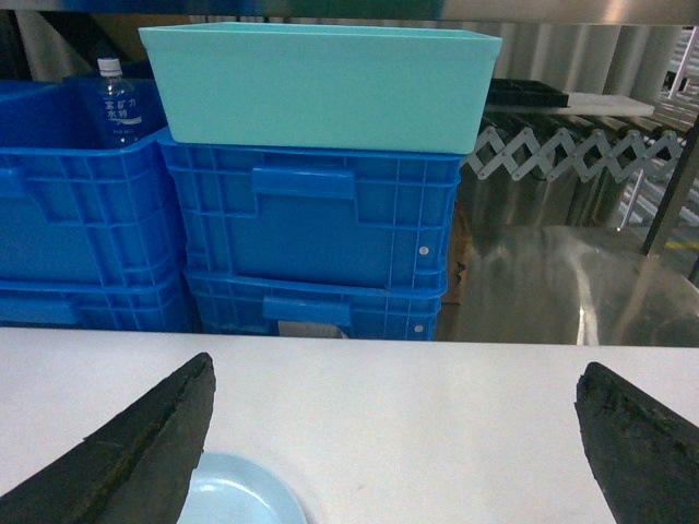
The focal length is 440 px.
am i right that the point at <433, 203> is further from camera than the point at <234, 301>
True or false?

false

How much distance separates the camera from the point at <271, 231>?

roughly 479 millimeters

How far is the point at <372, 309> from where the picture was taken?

roughly 514 millimeters

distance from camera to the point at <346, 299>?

roughly 509 millimeters

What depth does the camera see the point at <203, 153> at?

roughly 437 millimeters

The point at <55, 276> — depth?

roughly 485 millimeters

